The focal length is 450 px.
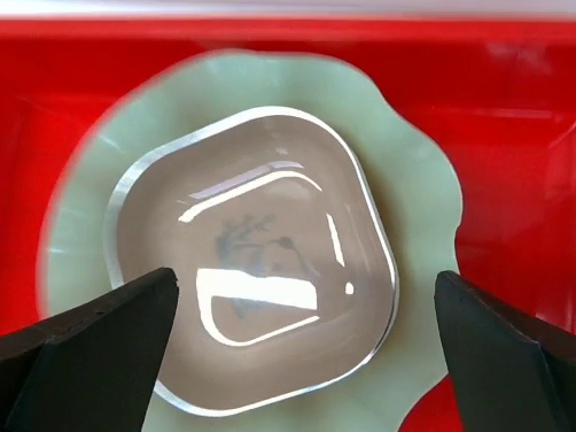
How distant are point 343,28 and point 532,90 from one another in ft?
0.375

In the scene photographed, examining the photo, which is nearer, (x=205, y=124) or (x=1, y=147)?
(x=205, y=124)

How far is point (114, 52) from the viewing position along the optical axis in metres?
0.275

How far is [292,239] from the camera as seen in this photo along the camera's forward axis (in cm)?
26.0

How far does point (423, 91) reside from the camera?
0.871 feet

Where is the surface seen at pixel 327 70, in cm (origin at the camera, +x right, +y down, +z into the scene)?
(2.1, -7.6, 23.4)

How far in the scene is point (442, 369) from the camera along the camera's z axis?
20.6 cm

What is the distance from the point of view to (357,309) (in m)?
0.230

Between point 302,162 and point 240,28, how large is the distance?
0.078 meters

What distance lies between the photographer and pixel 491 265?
10.39 inches

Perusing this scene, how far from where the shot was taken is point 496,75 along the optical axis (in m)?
0.237

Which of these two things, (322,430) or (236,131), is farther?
(236,131)

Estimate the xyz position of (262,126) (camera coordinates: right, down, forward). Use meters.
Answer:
(-0.014, -0.049, 0.249)

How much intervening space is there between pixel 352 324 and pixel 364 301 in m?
0.013

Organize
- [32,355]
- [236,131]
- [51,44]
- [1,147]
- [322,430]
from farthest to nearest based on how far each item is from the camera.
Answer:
[1,147], [51,44], [236,131], [322,430], [32,355]

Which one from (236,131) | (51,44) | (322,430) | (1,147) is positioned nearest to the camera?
(322,430)

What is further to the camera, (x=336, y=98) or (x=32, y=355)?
(x=336, y=98)

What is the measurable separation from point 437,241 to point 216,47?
15.8 cm

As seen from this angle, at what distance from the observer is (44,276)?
25.4 cm

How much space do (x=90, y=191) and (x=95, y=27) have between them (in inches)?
3.65

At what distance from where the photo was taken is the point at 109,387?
106 mm

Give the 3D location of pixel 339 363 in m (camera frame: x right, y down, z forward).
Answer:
(0.026, 0.074, 0.222)

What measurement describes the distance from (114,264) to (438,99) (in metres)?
0.214
